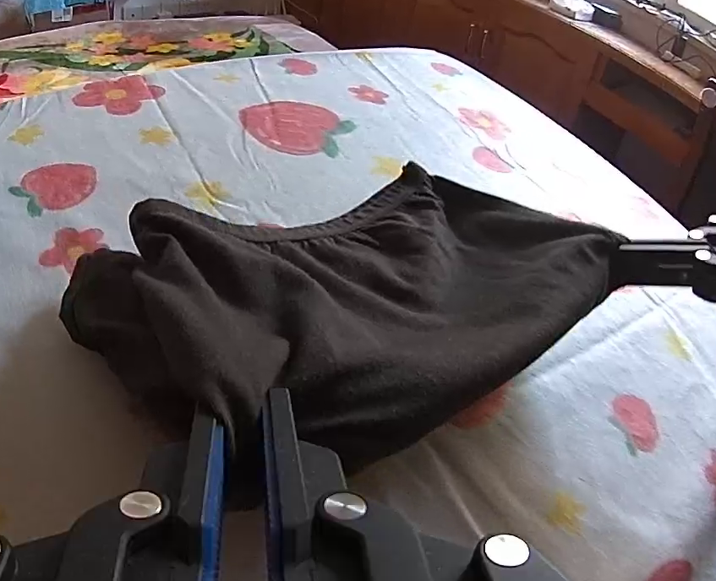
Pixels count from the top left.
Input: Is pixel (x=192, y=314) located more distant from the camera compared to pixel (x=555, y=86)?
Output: No
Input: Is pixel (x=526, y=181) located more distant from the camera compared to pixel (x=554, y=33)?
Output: No
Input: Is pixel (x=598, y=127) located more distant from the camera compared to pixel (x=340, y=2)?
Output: No
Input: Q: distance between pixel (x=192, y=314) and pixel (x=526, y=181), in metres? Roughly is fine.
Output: About 0.3 metres
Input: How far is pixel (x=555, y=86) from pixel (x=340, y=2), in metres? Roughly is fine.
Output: About 0.9 metres
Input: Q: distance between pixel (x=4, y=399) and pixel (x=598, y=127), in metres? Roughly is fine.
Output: About 1.5 metres
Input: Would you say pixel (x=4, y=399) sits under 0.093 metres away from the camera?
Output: No
